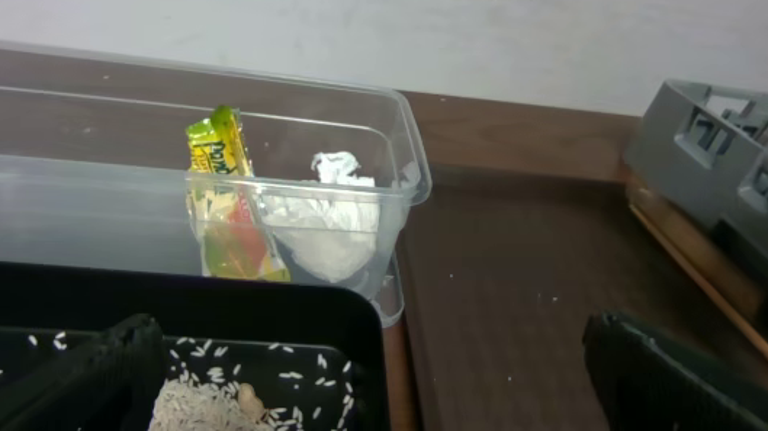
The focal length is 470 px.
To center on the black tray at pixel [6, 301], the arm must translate left.
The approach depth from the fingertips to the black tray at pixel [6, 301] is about 120 mm.
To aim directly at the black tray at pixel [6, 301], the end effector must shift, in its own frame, down.
